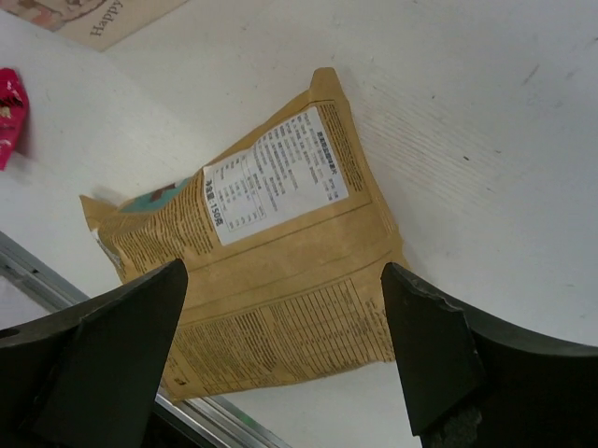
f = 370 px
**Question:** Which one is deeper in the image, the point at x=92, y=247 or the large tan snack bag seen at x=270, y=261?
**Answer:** The more distant is the point at x=92, y=247.

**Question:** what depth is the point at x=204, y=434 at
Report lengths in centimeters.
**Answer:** Somewhere near 36.4 centimeters.

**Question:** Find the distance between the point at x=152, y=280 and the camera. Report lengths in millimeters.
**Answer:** That's 118 millimeters.

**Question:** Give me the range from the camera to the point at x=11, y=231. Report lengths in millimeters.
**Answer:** Somewhere near 381 millimeters.

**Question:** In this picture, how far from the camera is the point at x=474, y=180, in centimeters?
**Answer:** About 27.3 centimeters from the camera.

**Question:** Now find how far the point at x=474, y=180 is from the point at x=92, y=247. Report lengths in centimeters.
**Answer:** 35.3 centimeters or so.

